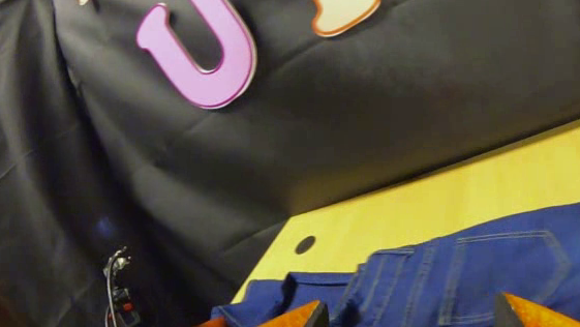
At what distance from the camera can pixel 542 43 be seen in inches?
14.62

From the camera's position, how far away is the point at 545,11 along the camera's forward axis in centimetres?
34.3

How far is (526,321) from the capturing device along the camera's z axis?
9.2cm

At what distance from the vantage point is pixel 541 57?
384 mm

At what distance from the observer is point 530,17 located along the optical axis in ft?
1.185

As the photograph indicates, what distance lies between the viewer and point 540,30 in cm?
36.2

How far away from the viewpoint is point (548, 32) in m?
0.356

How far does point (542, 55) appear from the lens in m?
0.381
